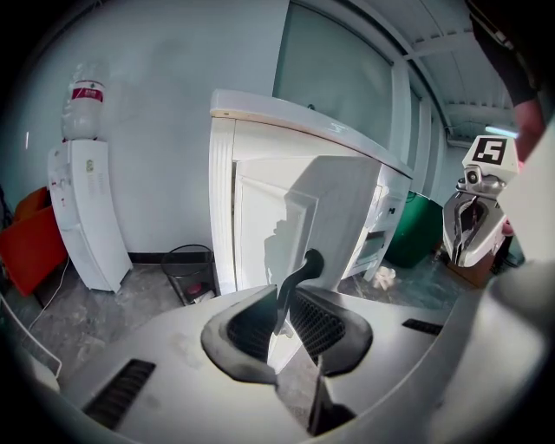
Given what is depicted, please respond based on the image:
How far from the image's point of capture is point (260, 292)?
0.284 feet

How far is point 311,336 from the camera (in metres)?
0.073

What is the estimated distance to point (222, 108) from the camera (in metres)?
0.188

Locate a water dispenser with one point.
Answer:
[82,199]

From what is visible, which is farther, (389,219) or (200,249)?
(200,249)

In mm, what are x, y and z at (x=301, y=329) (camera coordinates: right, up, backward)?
(17, -84, -84)

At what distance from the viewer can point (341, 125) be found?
28.1 centimetres

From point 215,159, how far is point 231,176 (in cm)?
4.9

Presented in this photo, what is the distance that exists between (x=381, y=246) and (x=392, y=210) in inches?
10.51

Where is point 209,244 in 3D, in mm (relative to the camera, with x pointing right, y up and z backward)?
(-452, -142, -778)

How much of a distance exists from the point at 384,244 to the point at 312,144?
794 mm

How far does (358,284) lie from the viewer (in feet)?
2.469

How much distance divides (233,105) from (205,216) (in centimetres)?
65.5

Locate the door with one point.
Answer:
(325, 212)

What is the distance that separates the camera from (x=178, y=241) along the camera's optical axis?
70.3cm

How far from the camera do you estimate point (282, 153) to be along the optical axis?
29.3cm

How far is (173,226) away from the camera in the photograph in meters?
0.662

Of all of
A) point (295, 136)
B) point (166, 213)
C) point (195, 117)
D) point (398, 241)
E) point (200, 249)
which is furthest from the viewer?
point (398, 241)

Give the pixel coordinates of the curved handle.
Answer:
(295, 277)

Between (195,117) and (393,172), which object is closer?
(393,172)
